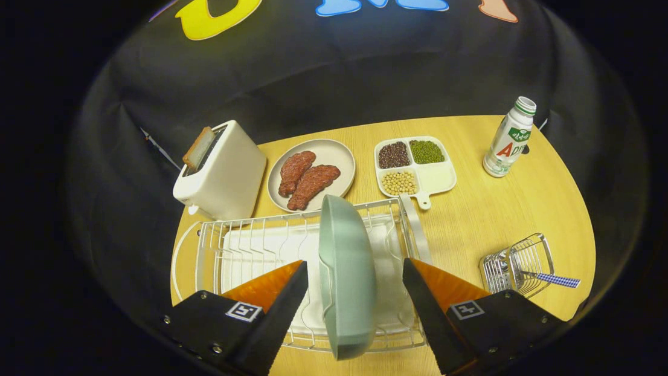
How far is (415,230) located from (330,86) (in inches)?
19.24

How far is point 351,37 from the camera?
0.35 meters

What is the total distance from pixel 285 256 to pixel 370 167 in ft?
0.86

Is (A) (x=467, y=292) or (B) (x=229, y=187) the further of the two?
(B) (x=229, y=187)

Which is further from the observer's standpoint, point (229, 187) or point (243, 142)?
point (243, 142)

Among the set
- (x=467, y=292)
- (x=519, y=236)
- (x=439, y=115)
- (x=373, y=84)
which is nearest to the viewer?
(x=467, y=292)

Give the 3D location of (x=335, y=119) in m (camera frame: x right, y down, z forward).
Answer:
(0.000, -0.244, 0.590)

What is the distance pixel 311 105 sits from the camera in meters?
0.54

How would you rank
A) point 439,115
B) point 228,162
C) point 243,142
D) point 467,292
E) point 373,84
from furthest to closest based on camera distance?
point 439,115, point 373,84, point 243,142, point 228,162, point 467,292

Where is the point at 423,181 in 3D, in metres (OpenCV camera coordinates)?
(0.164, -0.015, 0.340)

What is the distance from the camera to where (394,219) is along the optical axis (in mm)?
306

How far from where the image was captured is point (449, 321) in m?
0.06

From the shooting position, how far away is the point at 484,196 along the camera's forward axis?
0.975ft

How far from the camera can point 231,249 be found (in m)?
0.33

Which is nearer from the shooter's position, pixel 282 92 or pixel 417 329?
pixel 417 329

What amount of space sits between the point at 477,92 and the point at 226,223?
2.638 feet

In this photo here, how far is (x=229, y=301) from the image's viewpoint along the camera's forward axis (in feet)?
0.24

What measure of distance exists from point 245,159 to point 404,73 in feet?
1.58

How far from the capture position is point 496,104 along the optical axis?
0.46 m

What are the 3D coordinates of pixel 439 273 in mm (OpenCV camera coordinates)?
(67, 65, 104)

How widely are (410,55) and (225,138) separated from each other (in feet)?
1.66

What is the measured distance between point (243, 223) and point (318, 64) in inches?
18.78

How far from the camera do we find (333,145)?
0.45 metres
